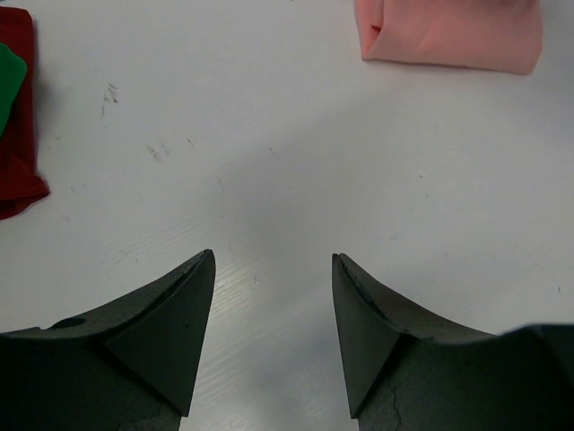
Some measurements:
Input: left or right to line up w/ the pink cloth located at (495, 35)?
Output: Should be right.
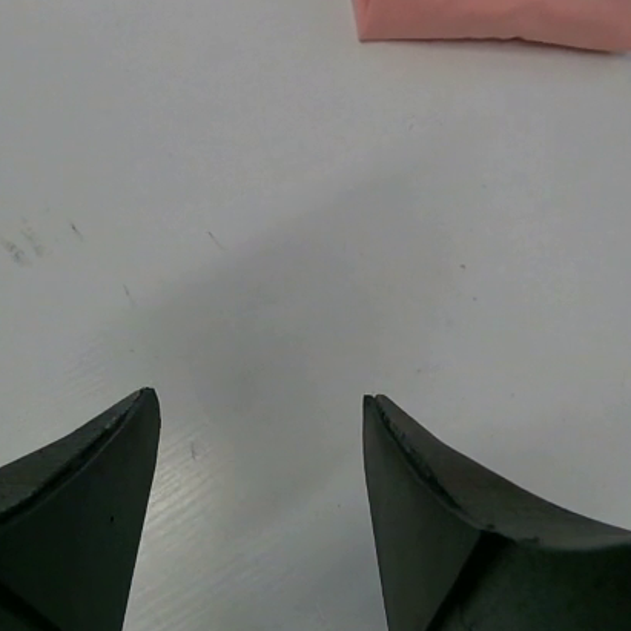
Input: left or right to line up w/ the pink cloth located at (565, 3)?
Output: Should be right.
